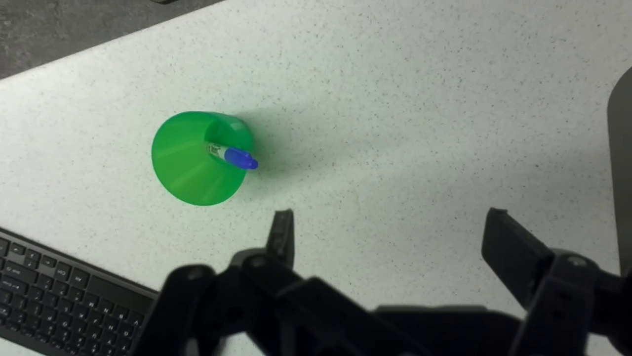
- point-to-point distance the point at (382, 133)–the cup at (190, 170): 7.1in
- closest to lens, the point at (175, 242) or the cup at (190, 170): the cup at (190, 170)
- the point at (498, 115) depth estimate: 13.4in
- farther one between the point at (382, 133) and the point at (197, 162): the point at (382, 133)
- measured depth of the point at (546, 18): 12.4in
- the point at (490, 114) depth value: 13.4in
- Euclidean the point at (175, 242)–the point at (546, 18): 17.0in
